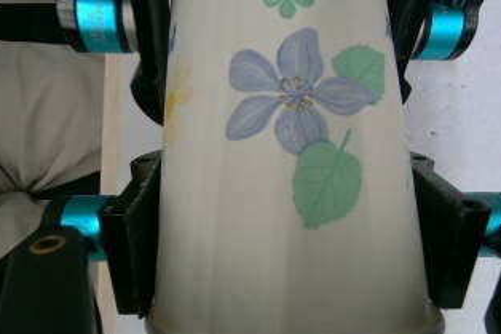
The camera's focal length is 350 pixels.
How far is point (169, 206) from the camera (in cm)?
7.3
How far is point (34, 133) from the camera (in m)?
0.384
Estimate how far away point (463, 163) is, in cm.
20.7
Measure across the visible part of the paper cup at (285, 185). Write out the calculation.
Real size ≈ 5.4 cm
Edges: (161, 185), (414, 185)
Size in pixels = 414 - 161 = 253 px
